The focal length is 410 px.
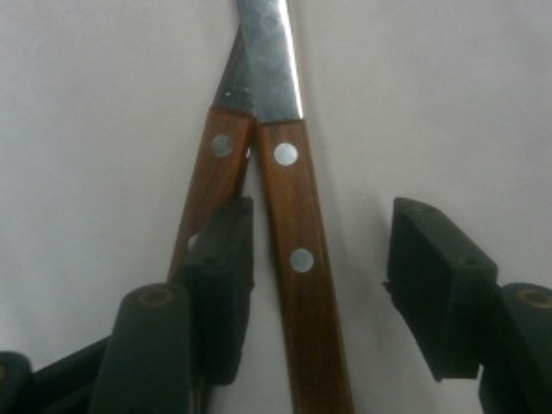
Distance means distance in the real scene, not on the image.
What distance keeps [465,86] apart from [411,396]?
0.293 ft

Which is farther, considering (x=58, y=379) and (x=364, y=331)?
(x=364, y=331)

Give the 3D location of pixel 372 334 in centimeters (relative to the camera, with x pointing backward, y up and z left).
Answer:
(-11.3, -3.6, -2.7)

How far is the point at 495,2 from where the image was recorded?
0.380 ft

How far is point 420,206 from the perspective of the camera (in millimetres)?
89

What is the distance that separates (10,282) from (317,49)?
112mm

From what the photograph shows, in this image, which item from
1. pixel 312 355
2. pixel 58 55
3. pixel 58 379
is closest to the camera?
pixel 58 379

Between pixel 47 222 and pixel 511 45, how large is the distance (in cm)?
14.5

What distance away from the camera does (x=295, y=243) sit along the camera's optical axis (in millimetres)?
104

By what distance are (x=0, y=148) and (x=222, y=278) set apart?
0.094 meters

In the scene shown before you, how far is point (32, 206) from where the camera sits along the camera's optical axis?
0.119 meters

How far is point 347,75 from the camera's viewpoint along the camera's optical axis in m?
0.117

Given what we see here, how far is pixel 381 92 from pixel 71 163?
9.2 cm

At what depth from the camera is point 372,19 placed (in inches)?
4.62

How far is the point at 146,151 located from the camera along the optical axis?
11.9 centimetres

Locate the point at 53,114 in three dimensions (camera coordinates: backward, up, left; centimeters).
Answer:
(-12.0, 2.7, 6.6)

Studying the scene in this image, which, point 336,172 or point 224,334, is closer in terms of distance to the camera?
point 224,334

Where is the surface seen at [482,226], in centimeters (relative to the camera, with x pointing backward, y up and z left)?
(-11.3, -0.6, -5.8)

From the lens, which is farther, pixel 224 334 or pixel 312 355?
pixel 312 355

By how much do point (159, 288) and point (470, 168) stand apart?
0.091 meters

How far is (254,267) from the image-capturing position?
11.5cm

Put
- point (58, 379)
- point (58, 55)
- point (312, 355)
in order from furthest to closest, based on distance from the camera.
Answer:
point (58, 55)
point (312, 355)
point (58, 379)

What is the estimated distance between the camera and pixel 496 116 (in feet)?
0.375
